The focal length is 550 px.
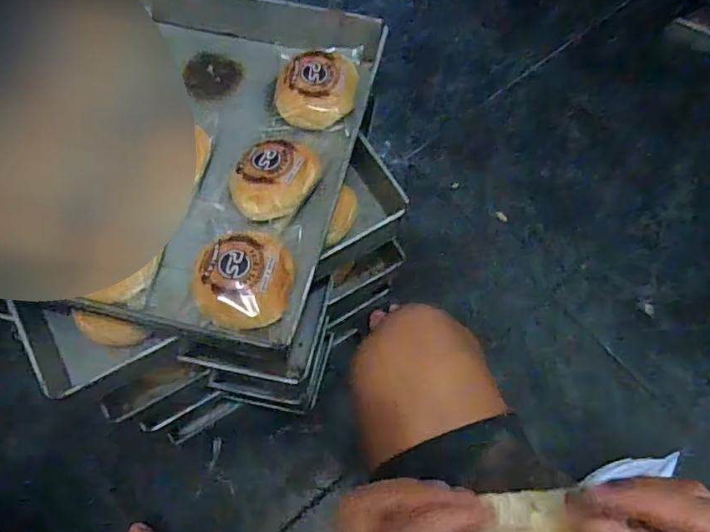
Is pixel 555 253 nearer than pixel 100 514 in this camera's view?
No

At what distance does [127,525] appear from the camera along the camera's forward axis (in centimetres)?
82.6

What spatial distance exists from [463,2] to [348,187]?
992 mm

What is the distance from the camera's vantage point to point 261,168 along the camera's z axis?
21.96 inches

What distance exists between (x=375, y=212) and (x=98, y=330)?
13.32 inches

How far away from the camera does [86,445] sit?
33.99 inches

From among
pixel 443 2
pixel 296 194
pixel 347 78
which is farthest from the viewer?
pixel 443 2

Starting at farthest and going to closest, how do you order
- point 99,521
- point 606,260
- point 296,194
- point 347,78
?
point 606,260 → point 99,521 → point 347,78 → point 296,194

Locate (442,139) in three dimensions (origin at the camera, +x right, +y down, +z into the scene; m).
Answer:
(0.191, -0.276, 1.207)

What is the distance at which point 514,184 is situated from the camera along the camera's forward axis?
1105 millimetres

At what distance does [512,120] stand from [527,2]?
0.427 meters

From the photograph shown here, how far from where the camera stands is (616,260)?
40.17 inches

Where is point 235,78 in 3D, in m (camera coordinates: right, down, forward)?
(-0.147, -0.231, 0.672)

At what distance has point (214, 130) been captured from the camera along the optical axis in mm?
635

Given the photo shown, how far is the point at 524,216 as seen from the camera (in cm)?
107.4

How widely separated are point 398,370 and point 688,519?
8.53 inches

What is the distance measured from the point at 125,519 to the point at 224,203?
57.1 centimetres

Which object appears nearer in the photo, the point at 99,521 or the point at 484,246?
the point at 99,521

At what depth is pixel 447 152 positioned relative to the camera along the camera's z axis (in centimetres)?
118.5

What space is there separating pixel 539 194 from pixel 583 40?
461mm

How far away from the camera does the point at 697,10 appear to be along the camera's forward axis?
49.30 inches

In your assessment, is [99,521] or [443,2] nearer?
[99,521]

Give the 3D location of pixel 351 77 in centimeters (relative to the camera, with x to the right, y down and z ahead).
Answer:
(-0.4, -21.7, 63.3)
